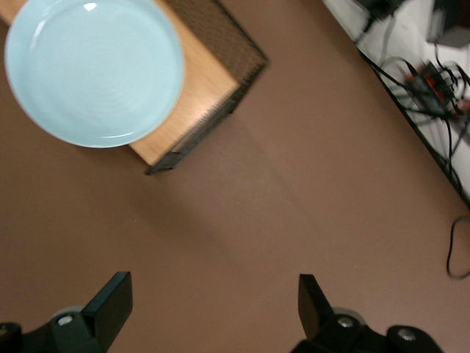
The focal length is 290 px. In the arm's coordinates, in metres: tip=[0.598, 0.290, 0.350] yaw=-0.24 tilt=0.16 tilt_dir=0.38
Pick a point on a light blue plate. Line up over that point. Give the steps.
Light blue plate: pixel (95, 66)
Where the gripper would land: (203, 207)
Offset right in the image ≈ -0.125 m
Offset up in the image ≈ 0.189 m
Image right, in the arm's axes = (cos(yaw), sin(yaw)) = (cos(-0.24), sin(-0.24)) = (0.971, -0.238)
Image up, in the arm's axes = (-sin(yaw), cos(yaw)) = (0.238, 0.971)
Move = offset right * image right + offset up * image up = -0.125 * (0.971, -0.238) + 0.189 * (0.238, 0.971) = (-0.076, 0.213) m
New position = tip + move = (0.598, 0.290) + (-0.076, 0.213) = (0.522, 0.503) m
Length of the move = sqrt((-0.076)^2 + 0.213^2) = 0.226 m
Lined up to begin with (within 0.02 m)? 0.226 >= 0.02, so no
